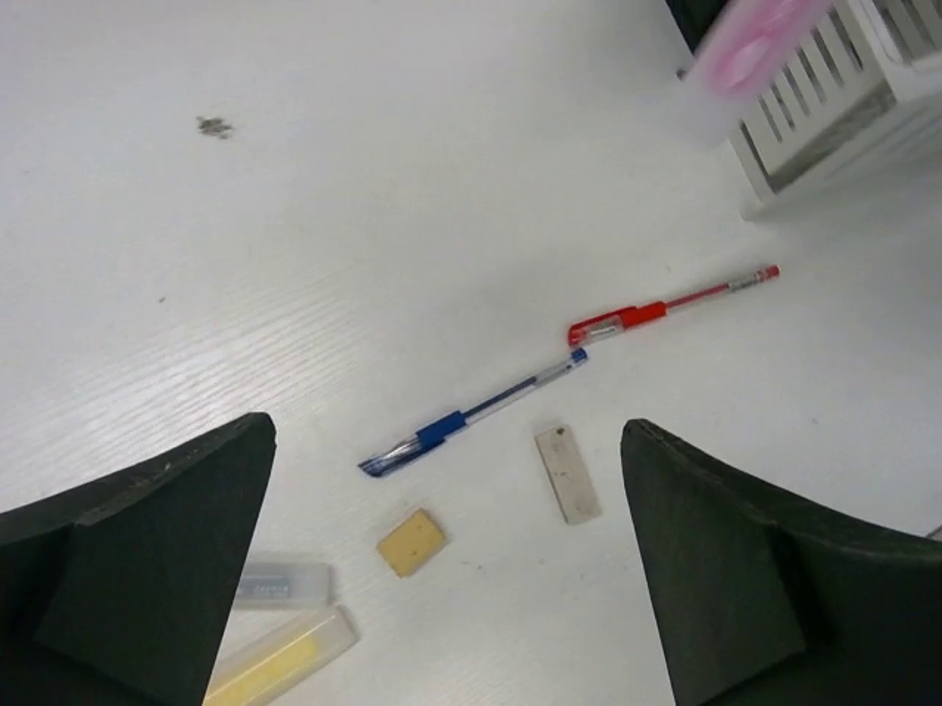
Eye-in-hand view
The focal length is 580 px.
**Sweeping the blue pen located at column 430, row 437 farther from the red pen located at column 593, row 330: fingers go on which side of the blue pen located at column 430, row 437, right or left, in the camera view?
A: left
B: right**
B: right

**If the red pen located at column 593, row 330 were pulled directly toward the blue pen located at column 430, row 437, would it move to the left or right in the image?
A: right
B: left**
B: left

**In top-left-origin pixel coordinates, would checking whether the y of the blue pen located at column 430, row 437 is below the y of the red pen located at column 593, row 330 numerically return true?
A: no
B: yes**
A: no

